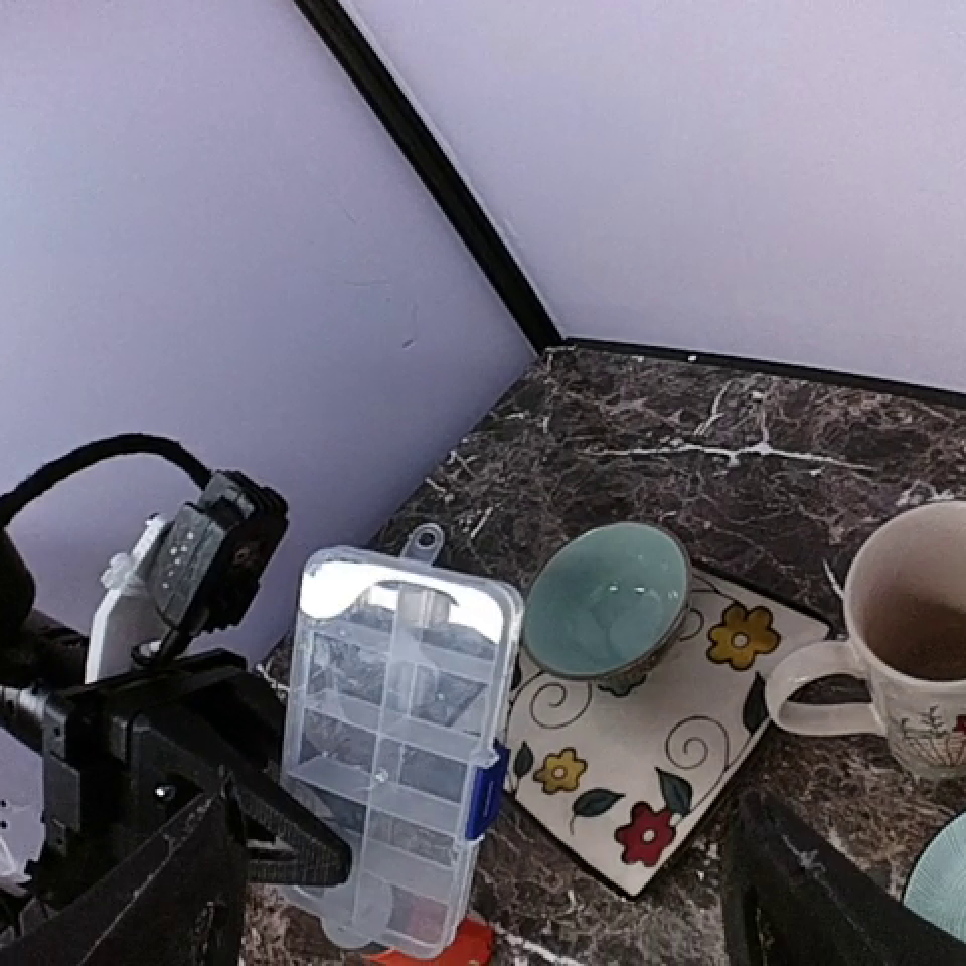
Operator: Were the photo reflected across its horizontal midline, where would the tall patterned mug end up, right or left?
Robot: right
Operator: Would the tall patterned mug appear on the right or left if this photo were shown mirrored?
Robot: left
